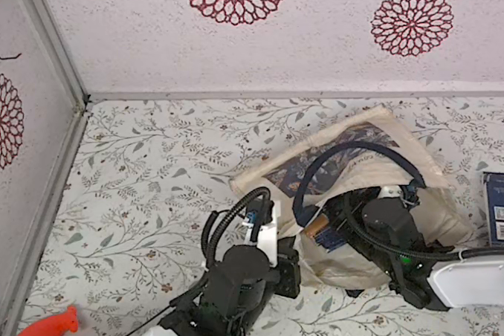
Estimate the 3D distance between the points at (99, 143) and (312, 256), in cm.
52.0
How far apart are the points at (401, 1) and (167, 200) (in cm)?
60.3
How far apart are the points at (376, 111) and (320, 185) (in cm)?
23.4
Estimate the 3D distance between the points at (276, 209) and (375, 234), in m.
0.14
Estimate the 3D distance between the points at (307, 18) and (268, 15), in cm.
7.9
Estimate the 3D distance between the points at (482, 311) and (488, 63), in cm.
56.0
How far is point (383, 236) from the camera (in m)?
0.75
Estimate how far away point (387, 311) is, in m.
0.92
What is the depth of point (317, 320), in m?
0.91
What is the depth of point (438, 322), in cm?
90.9
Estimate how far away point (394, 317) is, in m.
0.92
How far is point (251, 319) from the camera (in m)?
0.69
